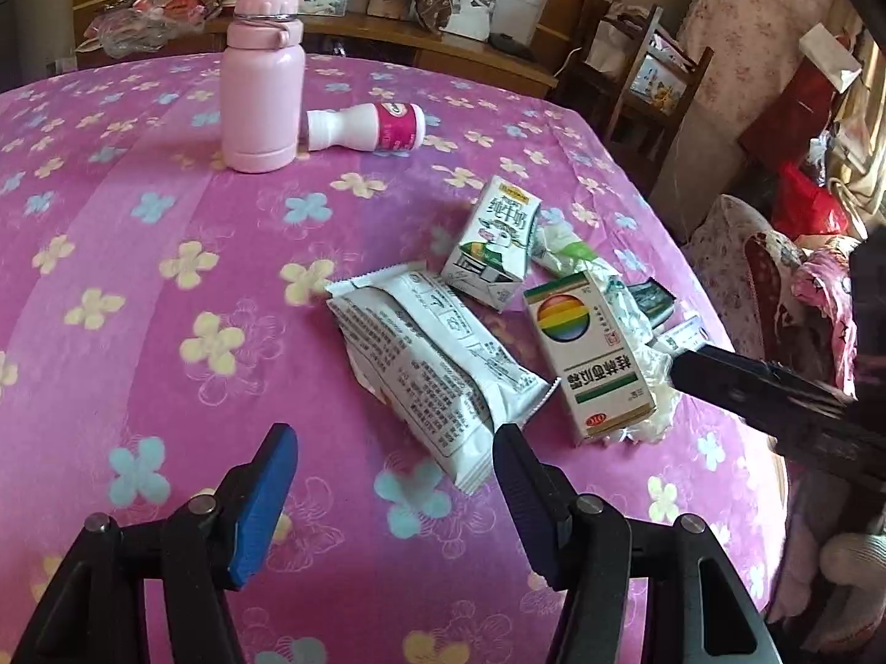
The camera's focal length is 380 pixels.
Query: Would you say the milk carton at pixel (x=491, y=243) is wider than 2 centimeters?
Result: yes
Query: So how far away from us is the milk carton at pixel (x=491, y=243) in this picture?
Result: Approximately 22.8 centimeters.
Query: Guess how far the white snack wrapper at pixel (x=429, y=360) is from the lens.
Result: 18.3 centimeters.
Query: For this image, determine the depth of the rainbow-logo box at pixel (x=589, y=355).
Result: The camera is 19.7 centimeters from the rainbow-logo box at pixel (x=589, y=355).
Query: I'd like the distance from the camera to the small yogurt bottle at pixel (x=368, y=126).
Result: That's 30.3 centimeters.
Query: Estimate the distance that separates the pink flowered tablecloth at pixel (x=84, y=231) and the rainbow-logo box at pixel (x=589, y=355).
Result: I get 36.5 centimeters.
